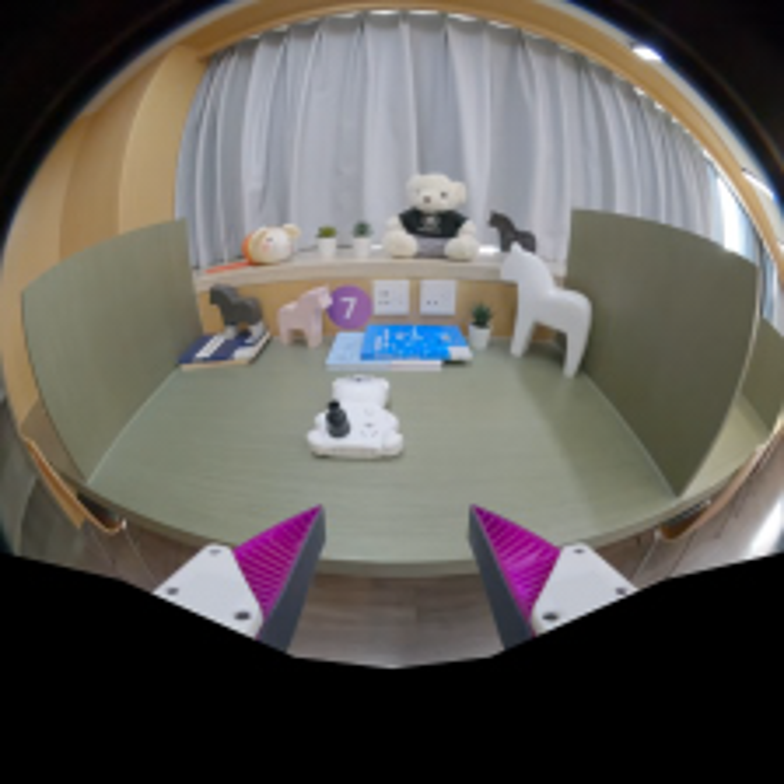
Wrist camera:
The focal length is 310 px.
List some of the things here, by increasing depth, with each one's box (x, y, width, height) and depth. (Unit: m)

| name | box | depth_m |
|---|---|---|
| small black figurine | [326, 399, 24, 39] | 0.400 |
| white bear-shaped object | [308, 374, 94, 84] | 0.423 |
| white horse figurine | [500, 242, 92, 136] | 0.603 |
| blue book | [326, 332, 115, 42] | 0.663 |
| dark blue book | [178, 332, 92, 39] | 0.666 |
| black horse figurine | [210, 284, 56, 59] | 0.678 |
| pink horse figurine | [276, 287, 56, 59] | 0.685 |
| blue book | [360, 326, 112, 34] | 0.693 |
| black horse figurine | [490, 214, 46, 38] | 0.695 |
| small potted plant | [469, 304, 25, 46] | 0.700 |
| white teddy bear | [382, 175, 98, 87] | 0.704 |
| orange and white plush toy | [242, 224, 59, 42] | 0.705 |
| white wall socket | [420, 280, 38, 35] | 0.726 |
| white wall socket | [374, 280, 36, 35] | 0.728 |
| small potted plant | [354, 220, 17, 39] | 0.735 |
| purple round sign | [329, 287, 42, 42] | 0.748 |
| small potted plant | [318, 224, 18, 35] | 0.771 |

